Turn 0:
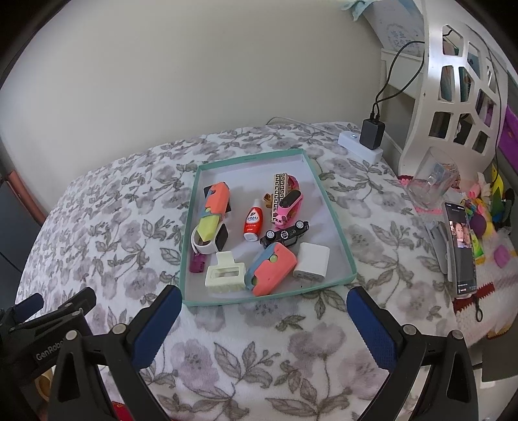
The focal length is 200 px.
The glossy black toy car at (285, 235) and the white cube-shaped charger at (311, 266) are 5.6 cm apart.
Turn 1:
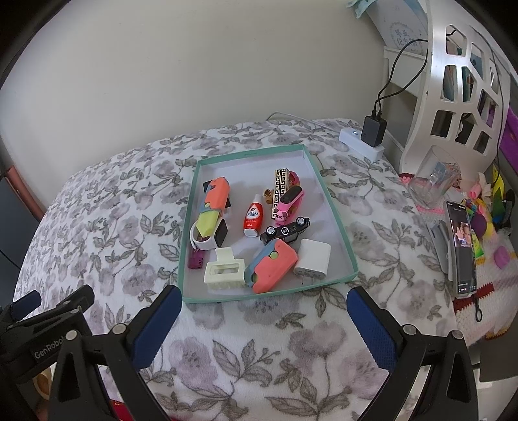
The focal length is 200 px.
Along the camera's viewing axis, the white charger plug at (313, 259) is 23.8 cm out.
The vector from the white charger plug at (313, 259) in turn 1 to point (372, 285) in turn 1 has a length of 9.6 cm.
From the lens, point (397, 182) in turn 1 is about 34.4 cm away.
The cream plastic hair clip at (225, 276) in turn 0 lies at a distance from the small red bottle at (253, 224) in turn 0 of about 8.8 cm.
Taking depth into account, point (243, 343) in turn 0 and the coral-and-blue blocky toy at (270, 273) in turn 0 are 9.4 cm apart.
